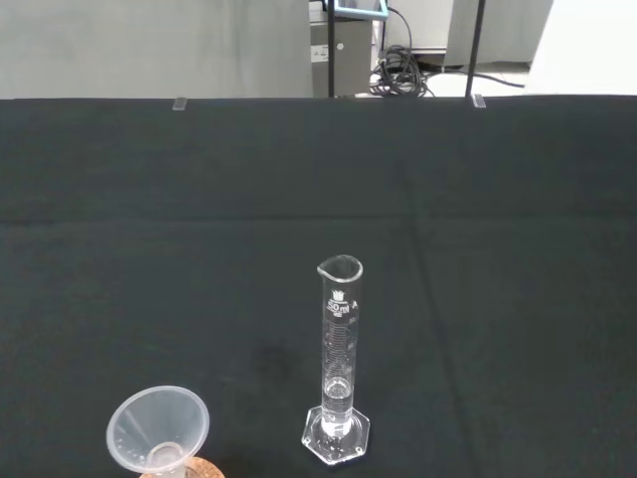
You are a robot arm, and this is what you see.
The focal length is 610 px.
Is the gap between the camera and the point at (411, 59) smaller than 4.7 meters?
A) No B) Yes
=> B) Yes
is the point at (180, 162) nearer to camera compared to the graduated cylinder seen at (338, 361)
A) No B) Yes
=> A) No
Report the depth value at the funnel seen at (159, 431).
A) 0.237 meters B) 0.423 meters
=> B) 0.423 meters
Give the depth of the point at (274, 154) relative to the camera.
A) 1.384 meters B) 0.900 meters
=> B) 0.900 meters
For the log: distance between the funnel seen at (159, 431) and the graduated cylinder seen at (338, 361)?
A) 0.295 meters B) 0.137 meters C) 0.636 meters D) 0.064 meters
=> B) 0.137 meters
